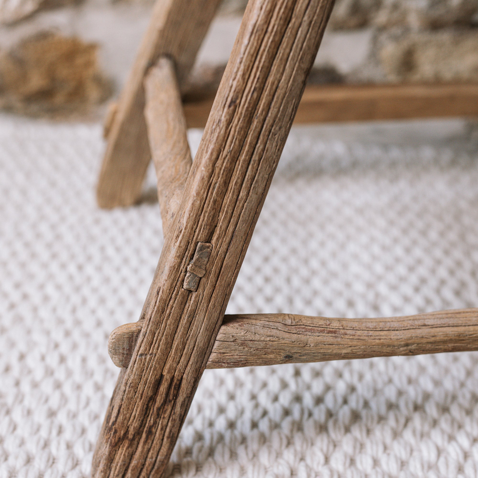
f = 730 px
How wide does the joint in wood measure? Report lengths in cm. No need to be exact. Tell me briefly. Somewhere near 1 centimetre.
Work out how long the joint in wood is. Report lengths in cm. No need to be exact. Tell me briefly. I'd say 3 centimetres.
